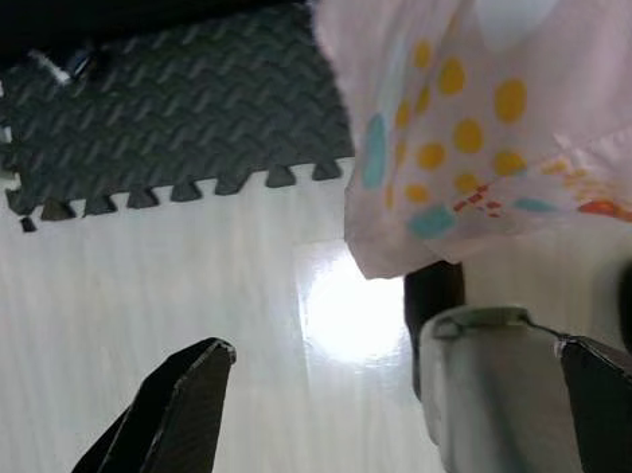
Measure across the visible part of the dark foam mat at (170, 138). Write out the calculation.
Real size ≈ 18.0 cm
Endpoints: (144, 36), (187, 201)
Apparent size = √((187 - 144)² + (201 - 36)²) = 171 px
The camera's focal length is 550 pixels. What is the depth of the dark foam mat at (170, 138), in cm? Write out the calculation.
Depth = focal length · real size / apparent size = 550 · 18.0 / 171 = 57.9 cm
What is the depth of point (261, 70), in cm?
59.3
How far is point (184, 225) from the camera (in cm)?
65.7
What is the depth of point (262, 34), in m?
0.582
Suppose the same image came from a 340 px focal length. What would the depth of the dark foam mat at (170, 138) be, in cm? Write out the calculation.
Depth = focal length · real size / apparent size = 340 · 18.0 / 171 = 35.8 cm
